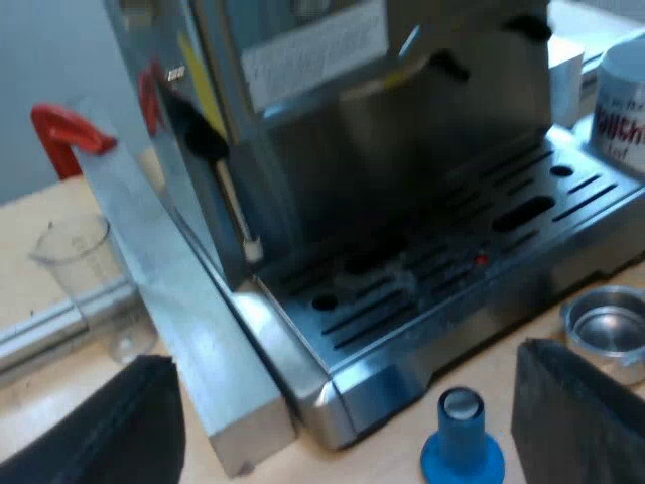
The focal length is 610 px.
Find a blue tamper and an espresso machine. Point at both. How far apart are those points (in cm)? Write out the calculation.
Blue tamper: at (460, 454), depth ~ 35.3 cm
Espresso machine: at (379, 196), depth ~ 49.1 cm
Gap across the image ~ 16.6 cm
Depth gap = 49.1 - 35.3 = 13.8 cm
Distance = sqrt(gap across the image**2 + depth gap**2) = sqrt(16.6**2 + 13.8**2) = 21.6 cm
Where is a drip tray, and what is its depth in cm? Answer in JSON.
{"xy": [388, 303], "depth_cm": 42.4}
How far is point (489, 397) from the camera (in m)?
0.423
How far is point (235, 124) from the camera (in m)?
0.269
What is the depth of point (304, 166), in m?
0.437
